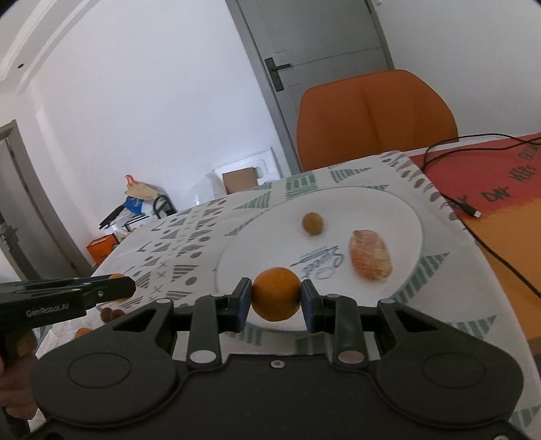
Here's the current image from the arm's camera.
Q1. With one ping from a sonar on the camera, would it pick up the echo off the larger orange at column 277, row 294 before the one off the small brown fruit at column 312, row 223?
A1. yes

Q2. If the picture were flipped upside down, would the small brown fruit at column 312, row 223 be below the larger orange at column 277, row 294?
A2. yes

